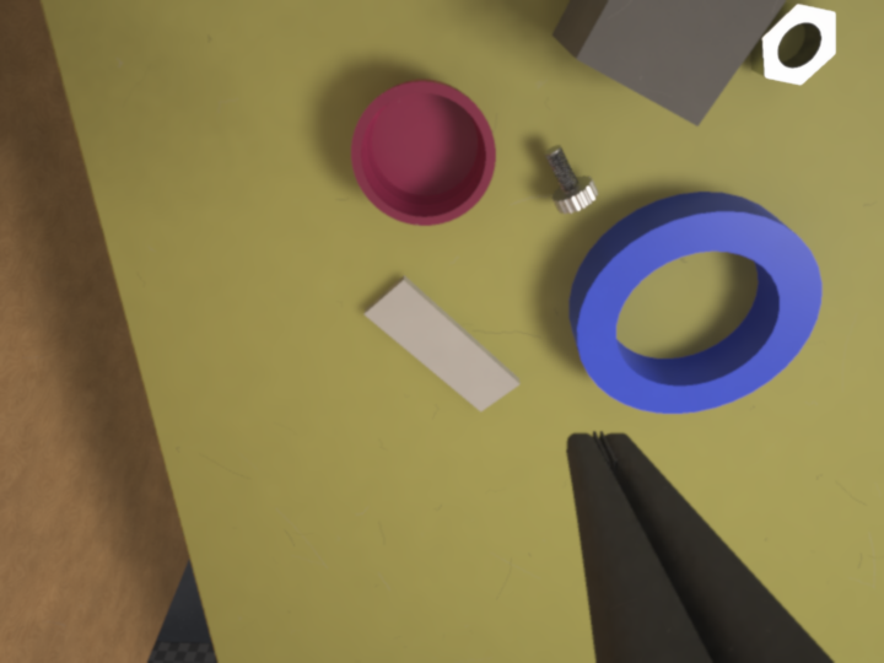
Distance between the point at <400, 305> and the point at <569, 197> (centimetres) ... 9.8 cm
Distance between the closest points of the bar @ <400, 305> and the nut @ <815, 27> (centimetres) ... 17.2 cm
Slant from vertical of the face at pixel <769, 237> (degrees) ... 90 degrees
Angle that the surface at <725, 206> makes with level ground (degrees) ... 88 degrees
